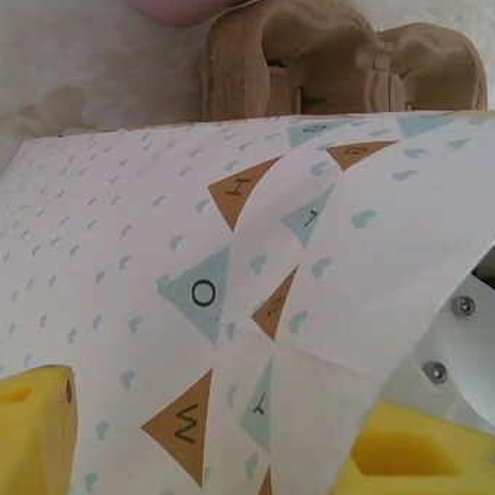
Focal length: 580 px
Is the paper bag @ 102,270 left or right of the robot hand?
Left
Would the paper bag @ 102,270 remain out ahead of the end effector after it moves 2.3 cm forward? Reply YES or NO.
YES
